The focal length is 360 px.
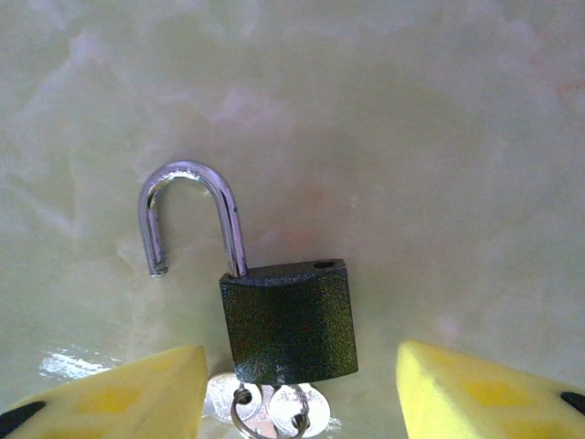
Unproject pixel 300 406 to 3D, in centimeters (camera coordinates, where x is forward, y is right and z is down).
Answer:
(10.1, 0.1, 5.3)

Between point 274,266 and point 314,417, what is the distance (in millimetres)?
45

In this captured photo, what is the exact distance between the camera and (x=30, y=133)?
0.302 ft

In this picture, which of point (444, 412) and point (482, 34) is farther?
point (482, 34)

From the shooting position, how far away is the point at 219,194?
0.093 meters

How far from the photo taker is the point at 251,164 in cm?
9.3

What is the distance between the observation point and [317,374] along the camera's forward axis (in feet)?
0.293

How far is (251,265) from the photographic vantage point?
3.83 inches

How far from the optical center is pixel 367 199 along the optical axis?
9.4cm

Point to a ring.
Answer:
(274, 407)

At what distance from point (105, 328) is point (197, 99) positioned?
69 millimetres

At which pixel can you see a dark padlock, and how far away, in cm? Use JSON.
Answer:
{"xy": [288, 320], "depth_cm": 8.7}

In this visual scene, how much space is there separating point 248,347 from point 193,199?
41 millimetres

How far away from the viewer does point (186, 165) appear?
93mm

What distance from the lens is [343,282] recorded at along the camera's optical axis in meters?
0.089

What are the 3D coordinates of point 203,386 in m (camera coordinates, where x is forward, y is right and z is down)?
(0.092, -0.024, 0.043)

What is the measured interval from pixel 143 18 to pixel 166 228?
5.3 cm
